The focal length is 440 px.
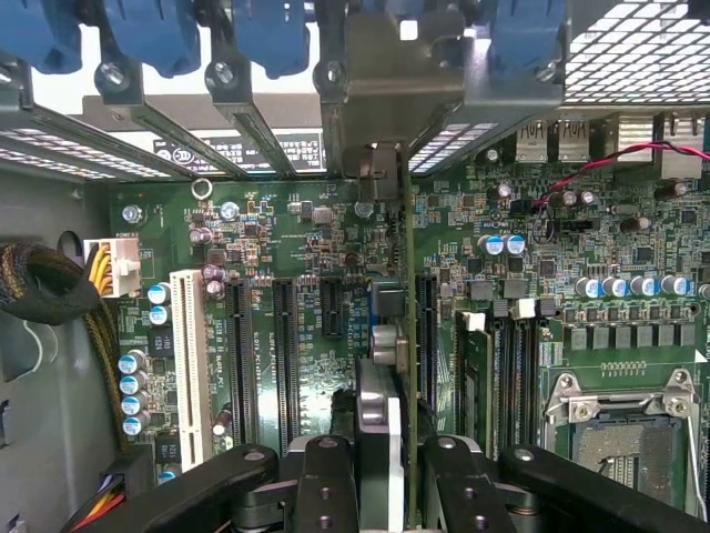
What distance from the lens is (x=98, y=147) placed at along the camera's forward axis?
11.7 cm

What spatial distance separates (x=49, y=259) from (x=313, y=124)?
4.21 inches

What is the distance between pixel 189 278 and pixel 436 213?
0.359 feet

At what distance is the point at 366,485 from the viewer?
0.108m

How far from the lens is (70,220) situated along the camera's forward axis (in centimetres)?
17.2

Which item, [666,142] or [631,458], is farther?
[631,458]

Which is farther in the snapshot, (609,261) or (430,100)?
(609,261)

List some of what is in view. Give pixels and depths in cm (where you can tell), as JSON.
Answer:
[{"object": "silvery metal bracket", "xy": [393, 89], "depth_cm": 8.5}, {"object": "green motherboard", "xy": [301, 238], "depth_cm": 19.2}, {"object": "gpu", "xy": [384, 333]}]

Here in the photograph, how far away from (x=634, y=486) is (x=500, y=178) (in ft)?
0.526

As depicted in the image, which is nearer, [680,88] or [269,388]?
[680,88]

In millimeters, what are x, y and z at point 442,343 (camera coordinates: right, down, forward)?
(40, 33, 198)

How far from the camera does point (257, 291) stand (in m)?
0.193

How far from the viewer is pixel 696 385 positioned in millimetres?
206

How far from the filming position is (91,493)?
0.583ft

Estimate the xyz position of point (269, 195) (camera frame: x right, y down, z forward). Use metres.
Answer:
(-0.037, -0.033, 0.190)

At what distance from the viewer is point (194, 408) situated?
185 millimetres

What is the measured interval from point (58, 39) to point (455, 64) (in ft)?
0.224

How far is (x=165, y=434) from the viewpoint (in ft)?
0.637
